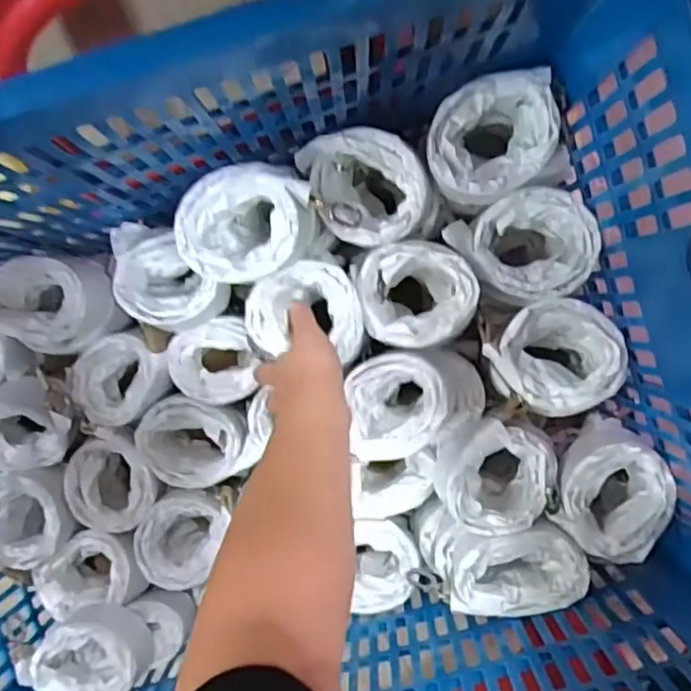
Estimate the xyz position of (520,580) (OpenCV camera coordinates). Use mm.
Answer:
(155, 207, 583)

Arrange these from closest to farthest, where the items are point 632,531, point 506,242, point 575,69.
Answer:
point 575,69 < point 632,531 < point 506,242

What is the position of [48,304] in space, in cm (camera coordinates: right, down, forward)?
(-29.8, -4.1, 66.3)

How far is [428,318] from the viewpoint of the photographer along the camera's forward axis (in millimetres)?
553

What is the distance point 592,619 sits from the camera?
1.765ft

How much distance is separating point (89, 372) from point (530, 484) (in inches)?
17.44

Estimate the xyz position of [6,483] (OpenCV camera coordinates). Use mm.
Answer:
(-347, 142, 675)

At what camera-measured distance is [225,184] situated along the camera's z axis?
510 millimetres

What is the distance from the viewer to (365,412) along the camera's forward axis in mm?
585

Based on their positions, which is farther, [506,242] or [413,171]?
[506,242]

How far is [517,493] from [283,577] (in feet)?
0.98

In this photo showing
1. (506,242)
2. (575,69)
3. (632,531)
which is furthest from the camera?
(506,242)

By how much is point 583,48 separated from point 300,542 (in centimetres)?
39.6

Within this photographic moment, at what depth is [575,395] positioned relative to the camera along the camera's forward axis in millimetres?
537

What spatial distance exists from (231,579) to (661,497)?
382 mm

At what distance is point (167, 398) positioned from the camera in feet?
2.18

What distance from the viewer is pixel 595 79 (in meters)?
0.48

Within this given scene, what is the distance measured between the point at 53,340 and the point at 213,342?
150 millimetres

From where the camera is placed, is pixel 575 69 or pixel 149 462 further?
pixel 149 462

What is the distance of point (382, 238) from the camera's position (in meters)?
0.54

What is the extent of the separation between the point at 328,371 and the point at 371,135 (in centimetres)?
19.3

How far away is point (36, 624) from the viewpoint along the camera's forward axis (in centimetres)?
71.0
